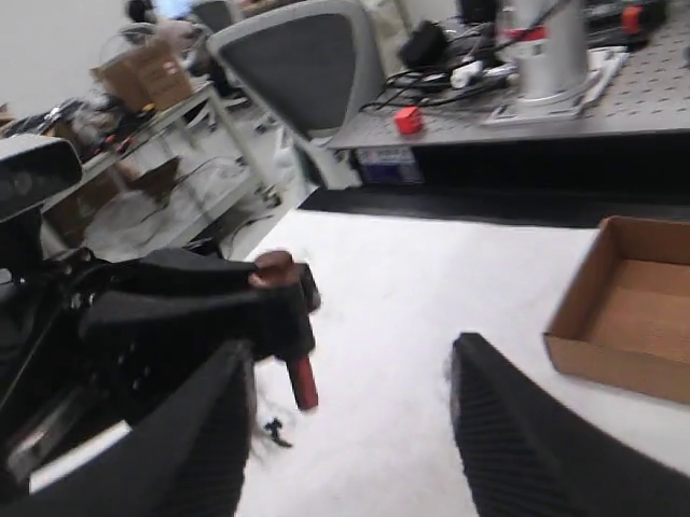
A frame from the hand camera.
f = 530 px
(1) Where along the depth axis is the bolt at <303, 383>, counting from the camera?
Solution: 184 mm.
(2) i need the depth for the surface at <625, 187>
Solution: 605 mm.
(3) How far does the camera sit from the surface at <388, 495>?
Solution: 434 mm.
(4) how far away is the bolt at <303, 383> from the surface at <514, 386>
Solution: 108 mm.
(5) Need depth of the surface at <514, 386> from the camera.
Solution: 89 mm.
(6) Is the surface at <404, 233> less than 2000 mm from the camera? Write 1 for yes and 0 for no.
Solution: 1
